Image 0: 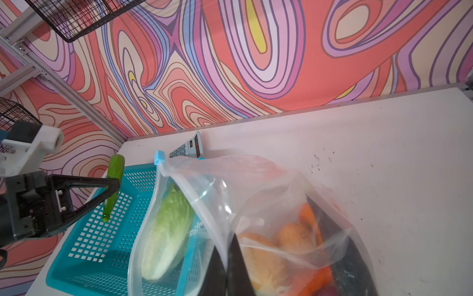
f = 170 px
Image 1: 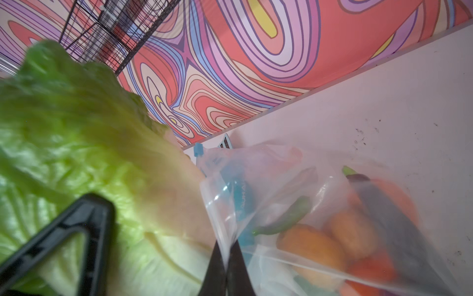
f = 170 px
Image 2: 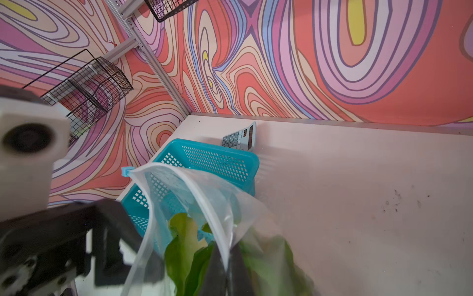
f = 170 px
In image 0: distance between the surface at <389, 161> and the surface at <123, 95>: 82.7 centimetres.
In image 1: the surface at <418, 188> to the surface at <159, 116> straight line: 76.1 centimetres.
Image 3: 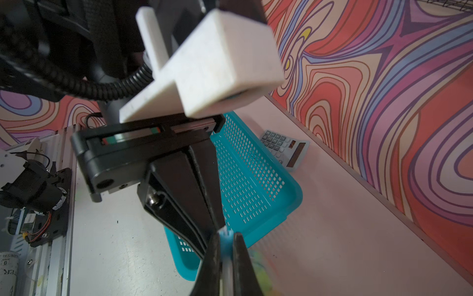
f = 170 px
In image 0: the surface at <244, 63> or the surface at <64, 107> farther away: The surface at <64, 107>.
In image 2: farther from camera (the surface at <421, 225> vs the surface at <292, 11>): The surface at <292, 11>.
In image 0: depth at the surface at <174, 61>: 51.0 centimetres.
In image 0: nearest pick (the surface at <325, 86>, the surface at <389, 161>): The surface at <389, 161>.
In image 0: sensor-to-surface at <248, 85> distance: 51.4 centimetres.
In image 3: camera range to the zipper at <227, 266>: 8.4 centimetres.
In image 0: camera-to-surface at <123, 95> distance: 65.0 centimetres.
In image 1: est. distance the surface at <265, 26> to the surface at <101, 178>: 45.8 centimetres.
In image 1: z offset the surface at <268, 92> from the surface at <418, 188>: 27.8 centimetres.
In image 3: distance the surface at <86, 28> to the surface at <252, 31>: 10.5 centimetres.
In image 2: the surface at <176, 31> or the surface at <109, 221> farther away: The surface at <176, 31>.
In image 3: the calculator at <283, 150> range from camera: 49.3 centimetres.
